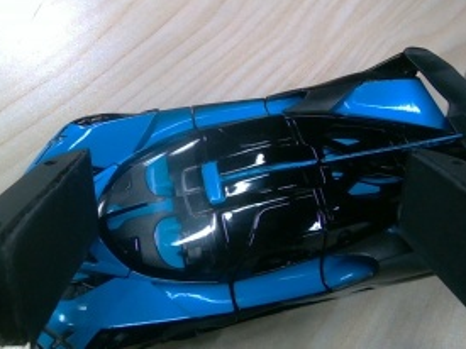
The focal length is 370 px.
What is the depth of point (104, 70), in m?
0.154
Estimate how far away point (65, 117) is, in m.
0.142
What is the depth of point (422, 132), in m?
0.112
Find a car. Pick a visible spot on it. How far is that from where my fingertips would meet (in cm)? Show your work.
Where the fingertips would meet: at (243, 170), depth: about 11.4 cm
Car: at (248, 187), depth: about 9.4 cm
Forward = object depth - fingertip depth = 9.4 - 11.4 = -2.0 cm
Right of the fingertips: about 0.0 cm
Down from the fingertips: about 0.3 cm
Total distance = sqrt(forward^2 + right^2 + down^2) = sqrt((-2.0)^2 + 0.0^2 + 0.3^2) = 2.0 cm
